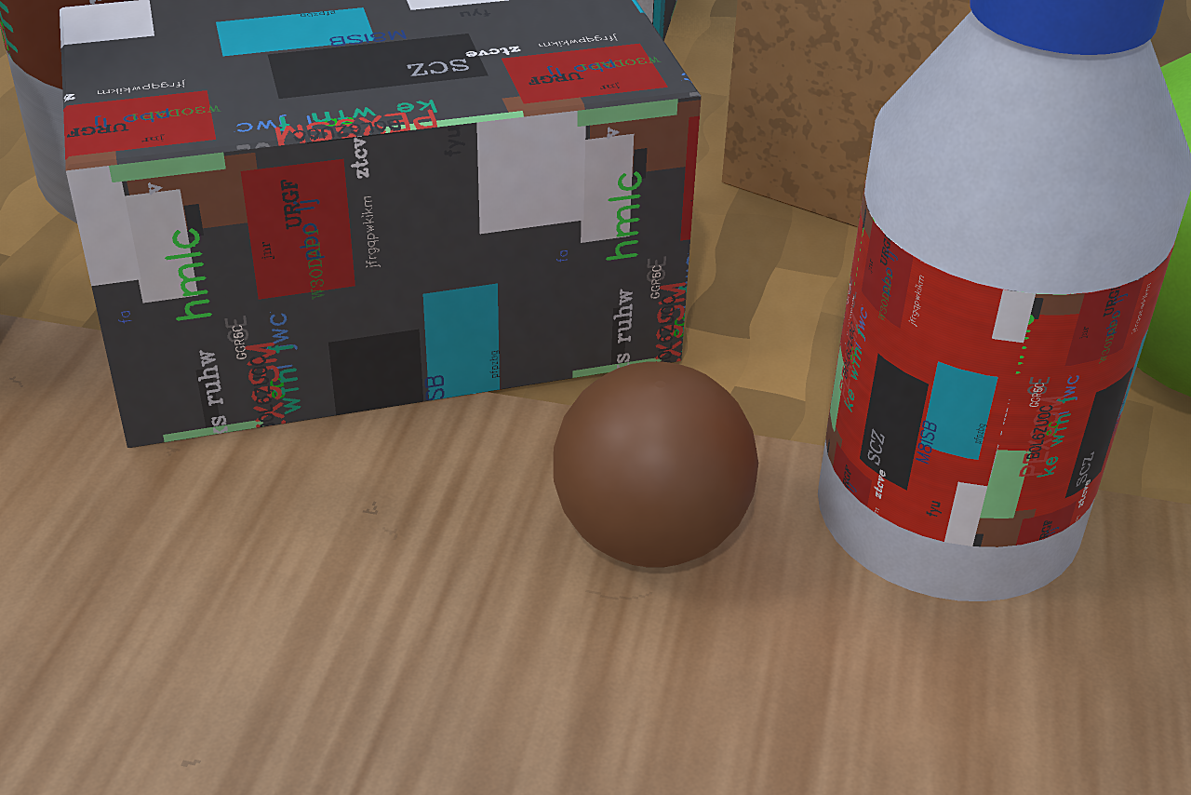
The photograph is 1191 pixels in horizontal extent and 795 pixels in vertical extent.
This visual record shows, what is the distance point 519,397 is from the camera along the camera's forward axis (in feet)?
1.144

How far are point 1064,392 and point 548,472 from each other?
11.0cm

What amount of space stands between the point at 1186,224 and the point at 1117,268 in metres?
0.066

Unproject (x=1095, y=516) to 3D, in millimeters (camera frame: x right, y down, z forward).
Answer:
(104, 25, 323)

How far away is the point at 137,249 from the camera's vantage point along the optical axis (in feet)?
0.992

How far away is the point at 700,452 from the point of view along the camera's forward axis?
0.933ft

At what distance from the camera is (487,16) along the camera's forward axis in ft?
1.114

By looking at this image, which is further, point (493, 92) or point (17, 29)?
point (17, 29)

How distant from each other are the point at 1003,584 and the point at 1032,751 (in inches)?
1.45

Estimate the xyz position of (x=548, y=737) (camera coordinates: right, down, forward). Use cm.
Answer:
(-0.8, 6.0, 27.6)

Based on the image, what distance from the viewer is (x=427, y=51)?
32.6cm

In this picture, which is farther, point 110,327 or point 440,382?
point 440,382

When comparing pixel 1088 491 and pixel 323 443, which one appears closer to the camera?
pixel 1088 491

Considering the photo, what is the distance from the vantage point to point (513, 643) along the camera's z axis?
293 millimetres

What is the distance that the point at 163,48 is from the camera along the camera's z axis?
324 millimetres

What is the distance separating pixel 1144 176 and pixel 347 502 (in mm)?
166

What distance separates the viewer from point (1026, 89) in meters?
0.247
